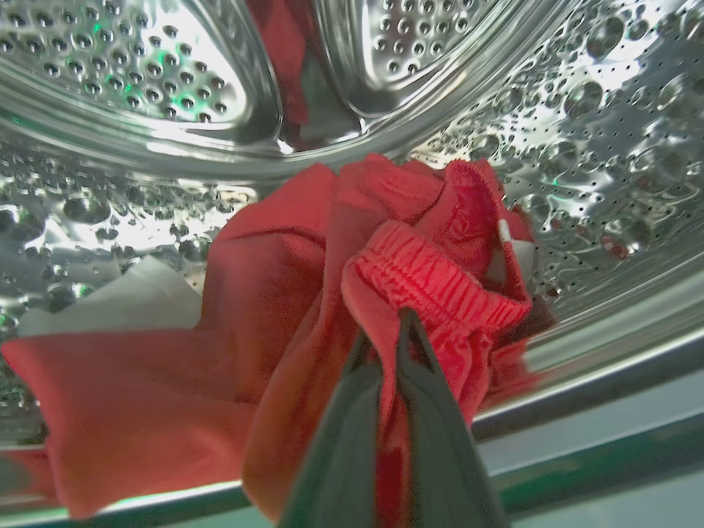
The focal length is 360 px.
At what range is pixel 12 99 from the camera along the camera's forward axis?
244mm

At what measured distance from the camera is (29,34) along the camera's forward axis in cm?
22.0

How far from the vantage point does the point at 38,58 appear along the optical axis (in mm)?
231

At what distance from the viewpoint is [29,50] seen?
226 mm

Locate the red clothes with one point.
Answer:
(281, 294)
